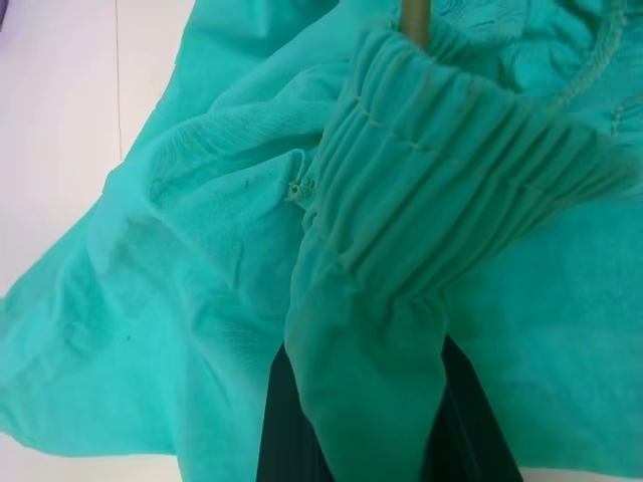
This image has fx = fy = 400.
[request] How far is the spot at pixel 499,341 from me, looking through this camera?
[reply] 8.9 cm
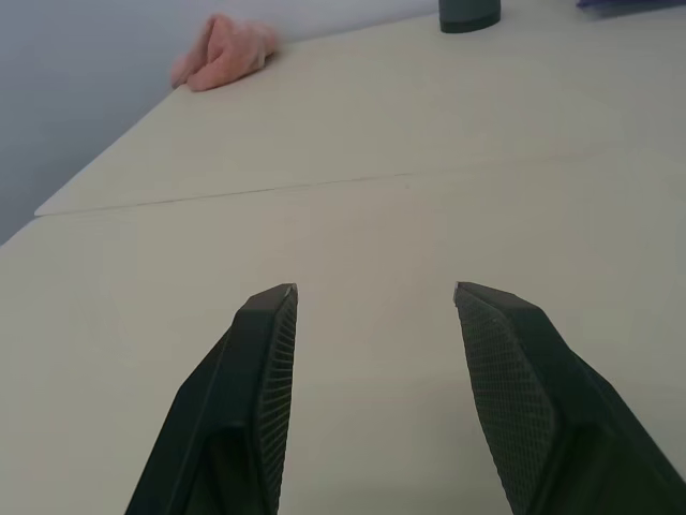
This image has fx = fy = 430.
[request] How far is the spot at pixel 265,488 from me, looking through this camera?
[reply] 6.5 cm
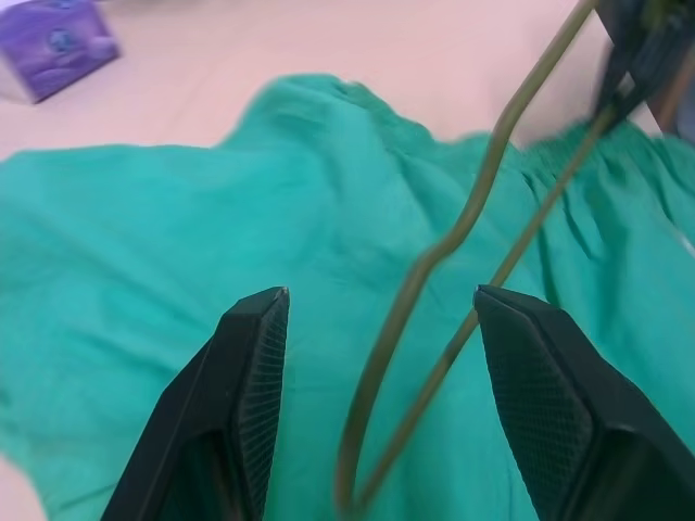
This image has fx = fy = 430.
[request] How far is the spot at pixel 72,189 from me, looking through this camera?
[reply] 21.5 cm
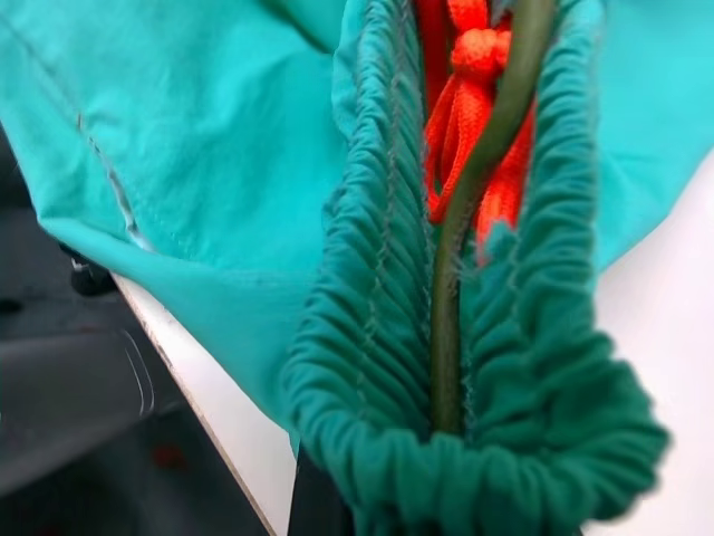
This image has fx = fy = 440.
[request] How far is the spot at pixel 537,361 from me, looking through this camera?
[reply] 6.6 cm
